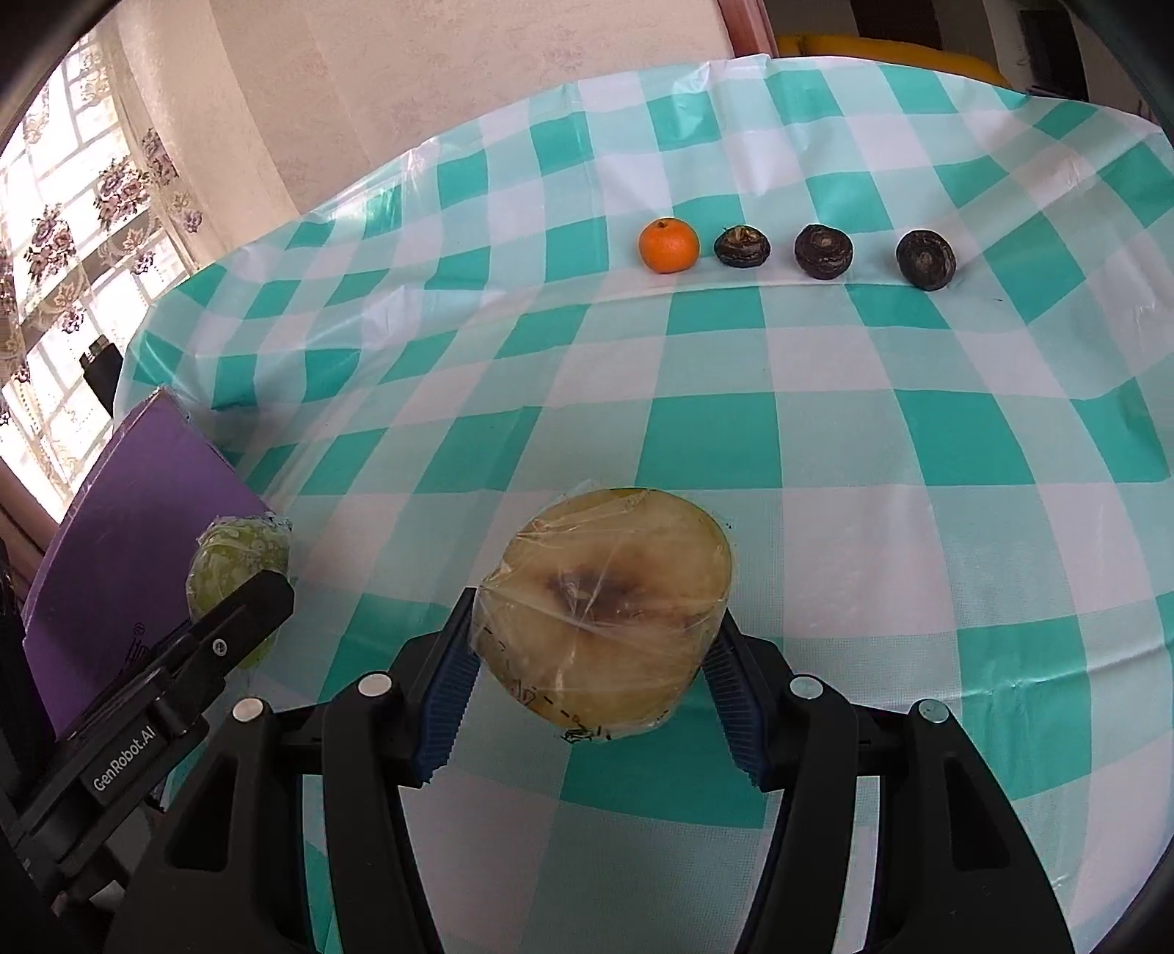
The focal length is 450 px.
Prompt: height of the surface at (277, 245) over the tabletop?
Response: 5.9 inches

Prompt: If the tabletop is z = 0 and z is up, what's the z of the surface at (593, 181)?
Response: 2.6 inches

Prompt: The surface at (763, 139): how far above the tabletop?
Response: 3.2 inches

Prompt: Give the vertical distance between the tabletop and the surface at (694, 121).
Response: 4.0 inches

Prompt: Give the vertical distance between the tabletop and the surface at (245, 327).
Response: 3.7 inches

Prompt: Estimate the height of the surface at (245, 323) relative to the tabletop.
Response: 3.8 inches

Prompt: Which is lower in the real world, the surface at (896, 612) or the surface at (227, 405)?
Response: The surface at (896, 612)

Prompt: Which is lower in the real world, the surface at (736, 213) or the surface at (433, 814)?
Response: The surface at (433, 814)

